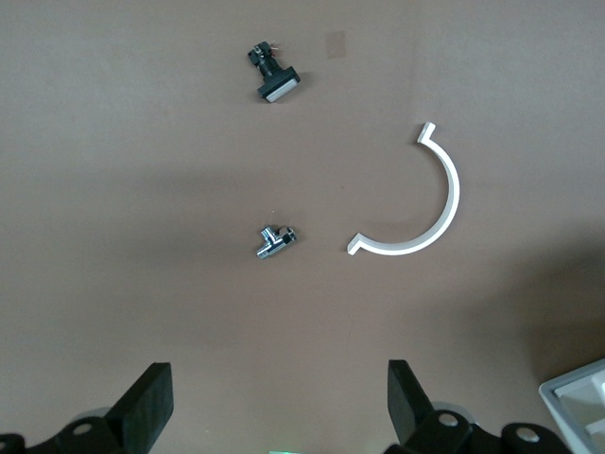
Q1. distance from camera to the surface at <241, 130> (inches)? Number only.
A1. 18.7

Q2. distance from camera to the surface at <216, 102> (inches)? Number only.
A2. 18.4

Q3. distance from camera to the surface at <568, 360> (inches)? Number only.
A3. 21.2

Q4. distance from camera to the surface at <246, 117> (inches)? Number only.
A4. 18.5

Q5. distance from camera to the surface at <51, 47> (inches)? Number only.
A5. 18.2

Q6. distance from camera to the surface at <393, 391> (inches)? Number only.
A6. 5.7

